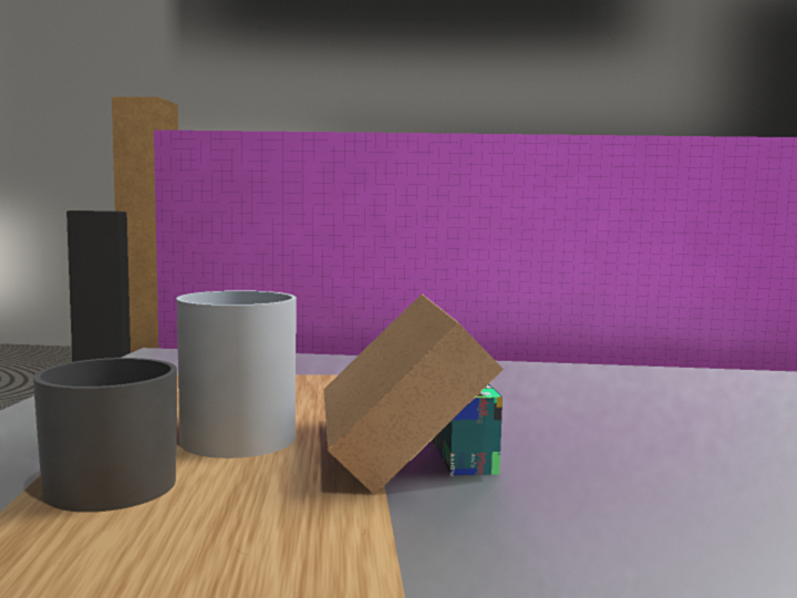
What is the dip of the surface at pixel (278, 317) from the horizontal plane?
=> 90°
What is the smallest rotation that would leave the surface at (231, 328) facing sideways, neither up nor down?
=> 0°
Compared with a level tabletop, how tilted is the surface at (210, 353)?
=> 90°
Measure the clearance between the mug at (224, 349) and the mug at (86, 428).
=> 3.1 centimeters
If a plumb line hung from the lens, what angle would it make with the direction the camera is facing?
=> 83°
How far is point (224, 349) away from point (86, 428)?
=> 11.7 centimeters
